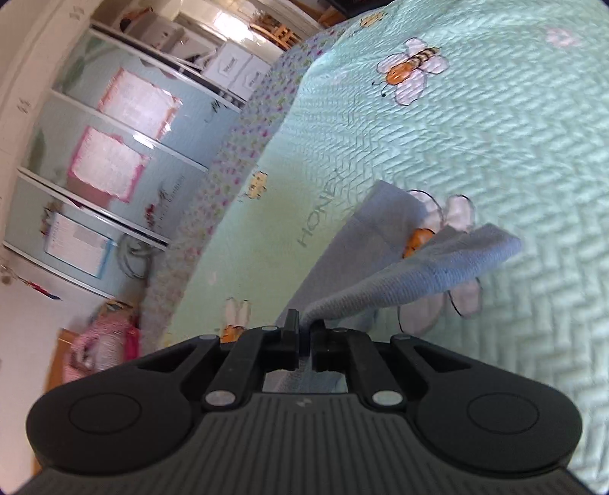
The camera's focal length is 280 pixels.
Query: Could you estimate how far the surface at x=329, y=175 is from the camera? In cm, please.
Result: That's 43.2 cm.
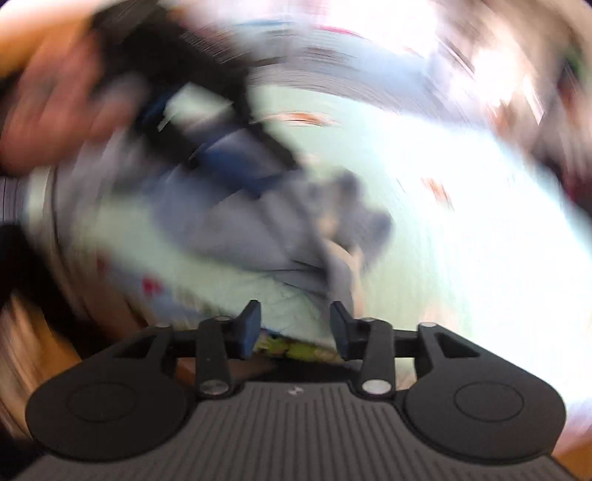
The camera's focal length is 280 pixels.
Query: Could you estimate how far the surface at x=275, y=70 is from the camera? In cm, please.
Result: That's 139.8 cm.
